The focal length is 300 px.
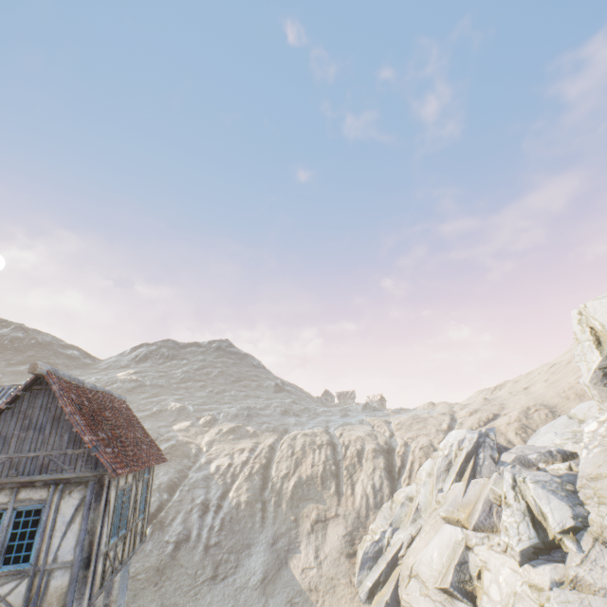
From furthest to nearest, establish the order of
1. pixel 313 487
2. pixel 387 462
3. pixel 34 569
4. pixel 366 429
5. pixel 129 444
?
1. pixel 366 429
2. pixel 387 462
3. pixel 313 487
4. pixel 129 444
5. pixel 34 569

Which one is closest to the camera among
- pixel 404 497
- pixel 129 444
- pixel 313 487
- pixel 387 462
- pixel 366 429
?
pixel 129 444

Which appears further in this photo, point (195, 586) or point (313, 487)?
point (313, 487)

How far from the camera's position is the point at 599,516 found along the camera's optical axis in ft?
54.1

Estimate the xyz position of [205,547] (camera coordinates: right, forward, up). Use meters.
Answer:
(-9.02, 27.88, -22.43)

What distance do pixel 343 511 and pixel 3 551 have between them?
1231 inches

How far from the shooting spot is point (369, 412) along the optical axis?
243 feet

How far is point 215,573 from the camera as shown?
2553 centimetres

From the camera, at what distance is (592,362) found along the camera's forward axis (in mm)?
21766

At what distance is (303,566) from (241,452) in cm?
2139

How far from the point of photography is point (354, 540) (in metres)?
28.2

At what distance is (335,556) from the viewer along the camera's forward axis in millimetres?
26547

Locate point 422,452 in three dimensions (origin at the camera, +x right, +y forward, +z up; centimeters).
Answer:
(1495, 3812, -1876)

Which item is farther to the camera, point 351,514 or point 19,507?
point 351,514

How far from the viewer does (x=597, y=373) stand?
69.7 feet

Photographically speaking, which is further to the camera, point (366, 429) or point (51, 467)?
point (366, 429)

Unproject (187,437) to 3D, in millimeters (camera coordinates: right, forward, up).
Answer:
(-19679, 51406, -22731)

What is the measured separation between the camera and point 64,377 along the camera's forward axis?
10008 millimetres

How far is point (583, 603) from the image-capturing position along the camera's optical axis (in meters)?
14.4

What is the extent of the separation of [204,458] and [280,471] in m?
12.0

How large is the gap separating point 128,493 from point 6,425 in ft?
14.6

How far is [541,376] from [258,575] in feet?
194

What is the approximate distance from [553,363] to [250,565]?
6339 centimetres
